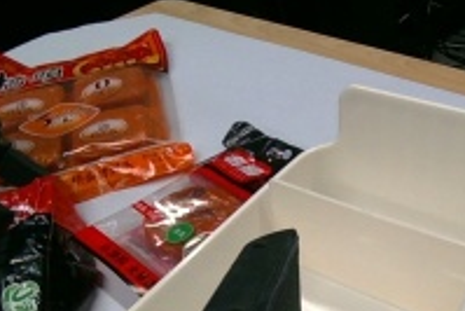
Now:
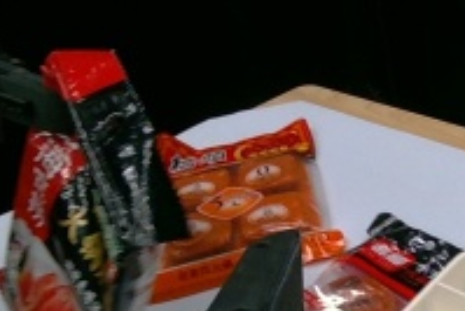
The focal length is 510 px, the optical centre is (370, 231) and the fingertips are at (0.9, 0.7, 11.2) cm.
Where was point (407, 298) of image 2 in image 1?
[245, 200]
